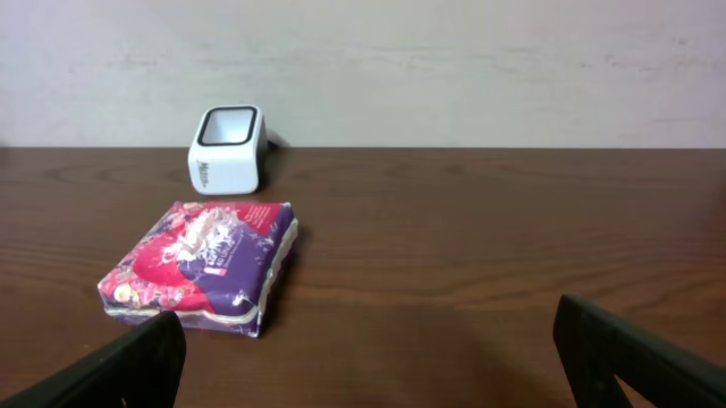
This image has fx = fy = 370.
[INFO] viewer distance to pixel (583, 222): 41.7 cm
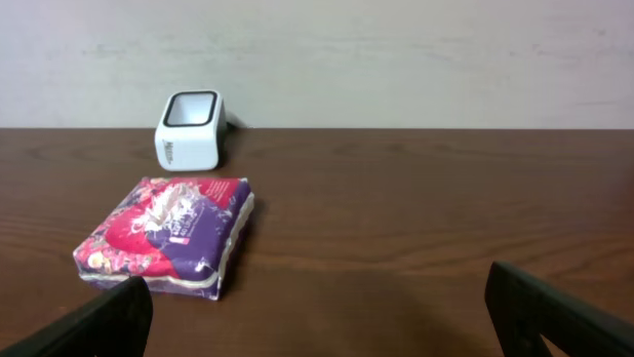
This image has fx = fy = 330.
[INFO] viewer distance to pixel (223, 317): 27.9 cm
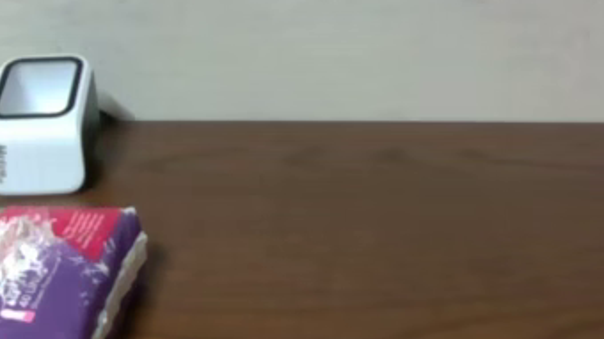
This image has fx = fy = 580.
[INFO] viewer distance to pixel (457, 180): 51.4 cm
